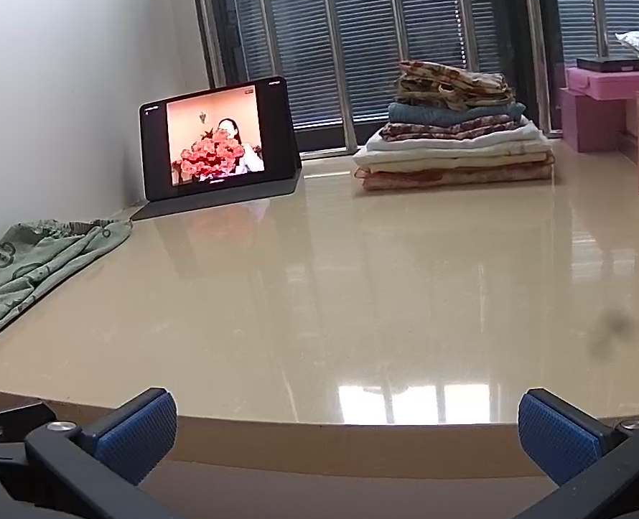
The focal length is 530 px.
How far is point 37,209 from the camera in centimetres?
76.0

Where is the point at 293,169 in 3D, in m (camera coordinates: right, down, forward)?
(-0.047, -0.159, 0.942)

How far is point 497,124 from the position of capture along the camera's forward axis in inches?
28.03

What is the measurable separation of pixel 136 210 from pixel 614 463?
0.96m

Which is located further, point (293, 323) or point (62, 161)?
point (62, 161)

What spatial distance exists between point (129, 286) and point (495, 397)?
0.42 meters

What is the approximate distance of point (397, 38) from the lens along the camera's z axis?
97.2cm

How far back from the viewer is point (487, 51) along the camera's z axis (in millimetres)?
983

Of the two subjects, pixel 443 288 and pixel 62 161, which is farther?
pixel 62 161

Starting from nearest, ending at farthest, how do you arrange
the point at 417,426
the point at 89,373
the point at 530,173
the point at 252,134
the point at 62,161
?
the point at 417,426 < the point at 89,373 < the point at 530,173 < the point at 62,161 < the point at 252,134

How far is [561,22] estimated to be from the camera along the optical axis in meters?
0.91

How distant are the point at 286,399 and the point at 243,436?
1.42 inches

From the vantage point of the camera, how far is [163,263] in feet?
2.07

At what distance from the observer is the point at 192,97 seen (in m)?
0.96

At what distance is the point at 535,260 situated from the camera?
458mm

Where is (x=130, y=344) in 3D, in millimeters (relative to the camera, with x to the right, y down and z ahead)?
(-165, 74, 442)

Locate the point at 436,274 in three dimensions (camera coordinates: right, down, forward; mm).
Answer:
(104, 13, 470)

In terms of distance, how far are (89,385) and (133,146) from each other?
28.58 inches

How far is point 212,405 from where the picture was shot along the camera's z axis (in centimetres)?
33.6

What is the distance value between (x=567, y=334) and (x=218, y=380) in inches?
9.67

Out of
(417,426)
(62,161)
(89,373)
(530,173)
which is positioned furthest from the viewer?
(62,161)

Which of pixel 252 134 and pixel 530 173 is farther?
pixel 252 134

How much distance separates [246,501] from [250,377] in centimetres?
8.6
